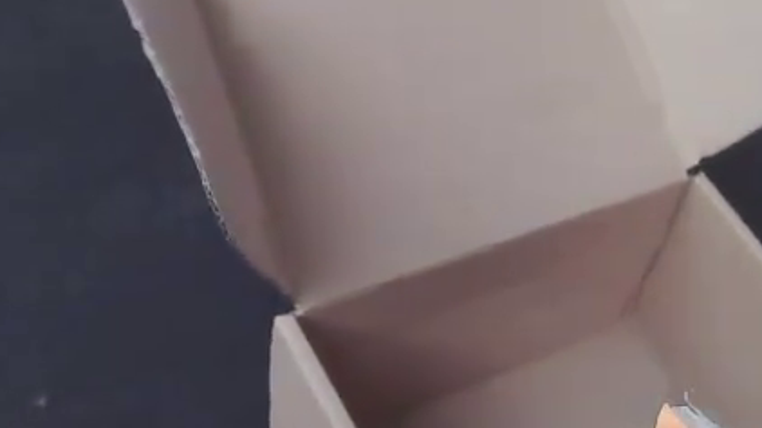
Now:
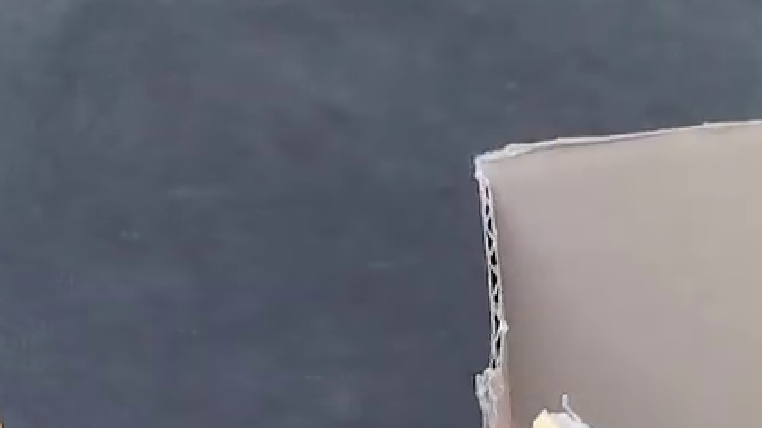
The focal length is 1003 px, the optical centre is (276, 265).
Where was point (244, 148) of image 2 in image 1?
[97, 50]
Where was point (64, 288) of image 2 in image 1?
out of view
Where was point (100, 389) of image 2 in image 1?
[14, 235]
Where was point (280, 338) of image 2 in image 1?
[140, 173]
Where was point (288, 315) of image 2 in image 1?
[143, 156]
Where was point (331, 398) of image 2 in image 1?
[183, 205]
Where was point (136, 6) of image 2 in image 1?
out of view
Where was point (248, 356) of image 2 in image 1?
[117, 190]
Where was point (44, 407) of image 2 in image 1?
out of view
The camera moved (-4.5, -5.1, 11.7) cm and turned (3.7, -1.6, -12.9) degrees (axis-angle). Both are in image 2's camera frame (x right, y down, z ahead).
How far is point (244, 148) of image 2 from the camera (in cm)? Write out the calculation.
Same point in image 1: (97, 50)
Lens distortion: too large to triangulate
Depth: about 41.8 cm
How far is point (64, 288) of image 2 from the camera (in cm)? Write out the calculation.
Same point in image 1: out of view, so can't triangulate
Depth: about 35.2 cm
